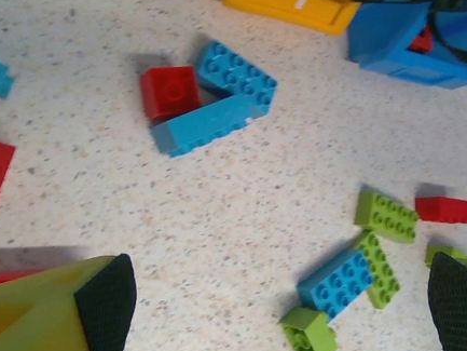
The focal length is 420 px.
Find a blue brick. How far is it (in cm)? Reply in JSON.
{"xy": [345, 277], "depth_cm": 34.2}
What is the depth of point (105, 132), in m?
0.272
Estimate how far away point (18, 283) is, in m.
0.074
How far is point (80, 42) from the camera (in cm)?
27.3
